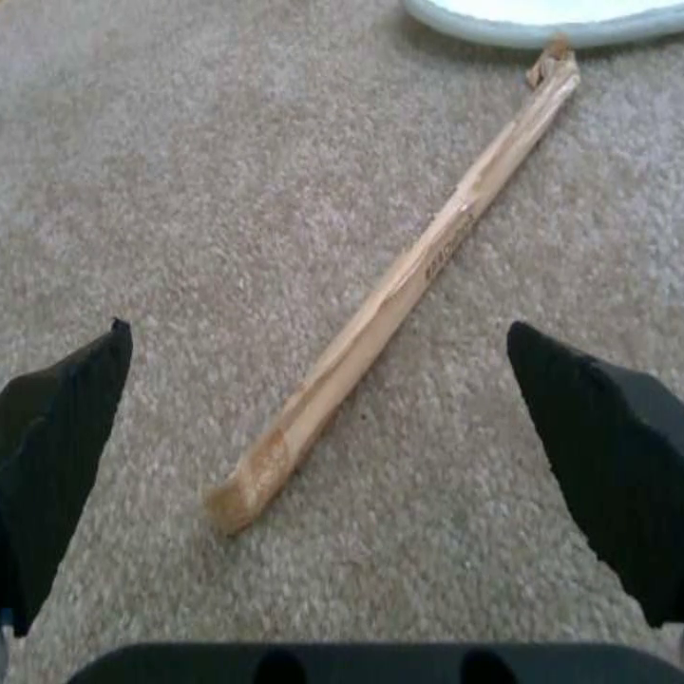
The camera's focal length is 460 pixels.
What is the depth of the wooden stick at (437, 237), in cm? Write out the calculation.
Actual size ≈ 24.4 cm
Opposite edges: (216, 527), (575, 58)
Apparent size = √((575 − 216)² + (527 − 58)²) = 591 px
Depth = focal length × actual size ÷ apparent size = 460 × 24.4 ÷ 591 = 19.0 cm
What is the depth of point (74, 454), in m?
0.093
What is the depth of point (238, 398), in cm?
17.8
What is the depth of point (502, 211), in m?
0.208
